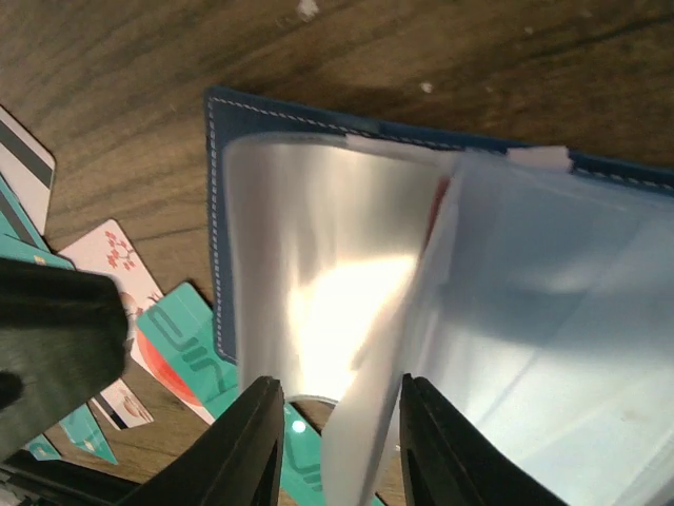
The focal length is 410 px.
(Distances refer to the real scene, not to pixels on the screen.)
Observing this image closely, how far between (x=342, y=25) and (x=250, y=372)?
0.404 ft

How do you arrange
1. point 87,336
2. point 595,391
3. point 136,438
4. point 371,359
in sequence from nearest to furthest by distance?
point 87,336 → point 595,391 → point 371,359 → point 136,438

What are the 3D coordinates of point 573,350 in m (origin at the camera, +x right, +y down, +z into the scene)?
(0.060, 0.025, 0.103)

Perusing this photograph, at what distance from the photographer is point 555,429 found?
0.376 ft

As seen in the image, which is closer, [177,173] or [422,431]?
[422,431]

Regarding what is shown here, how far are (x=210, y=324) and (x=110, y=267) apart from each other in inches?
2.30

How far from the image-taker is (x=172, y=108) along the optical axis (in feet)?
0.431

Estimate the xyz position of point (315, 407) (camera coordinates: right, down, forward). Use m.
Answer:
(-0.008, 0.063, 0.167)

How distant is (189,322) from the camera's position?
0.177m

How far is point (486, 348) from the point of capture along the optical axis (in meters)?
0.113

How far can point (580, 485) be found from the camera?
0.119 metres

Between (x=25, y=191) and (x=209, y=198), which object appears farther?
(x=25, y=191)

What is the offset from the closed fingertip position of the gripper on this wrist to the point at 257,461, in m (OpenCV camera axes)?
(-0.016, 0.005, -0.018)

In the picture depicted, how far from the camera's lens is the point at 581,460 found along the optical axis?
115mm

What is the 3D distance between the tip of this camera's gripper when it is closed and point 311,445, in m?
0.099

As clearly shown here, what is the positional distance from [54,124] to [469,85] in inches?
6.22

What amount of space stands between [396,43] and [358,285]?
0.064 m

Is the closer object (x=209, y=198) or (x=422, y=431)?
(x=422, y=431)

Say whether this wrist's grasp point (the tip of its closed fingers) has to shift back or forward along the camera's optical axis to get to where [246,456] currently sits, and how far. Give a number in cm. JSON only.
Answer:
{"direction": "back", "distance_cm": 2.8}

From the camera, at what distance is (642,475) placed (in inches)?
4.26

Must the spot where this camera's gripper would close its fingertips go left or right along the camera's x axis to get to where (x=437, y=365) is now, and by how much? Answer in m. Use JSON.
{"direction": "right", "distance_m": 0.029}

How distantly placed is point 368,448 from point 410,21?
0.120 meters

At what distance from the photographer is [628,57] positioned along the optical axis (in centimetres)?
7.8

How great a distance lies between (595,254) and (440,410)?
0.051 meters

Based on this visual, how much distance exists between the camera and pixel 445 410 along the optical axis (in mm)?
74

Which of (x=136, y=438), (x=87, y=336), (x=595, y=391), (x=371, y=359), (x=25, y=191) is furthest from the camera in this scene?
(x=136, y=438)

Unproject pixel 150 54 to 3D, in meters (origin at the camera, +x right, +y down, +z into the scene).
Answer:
(-0.057, -0.061, 0.126)
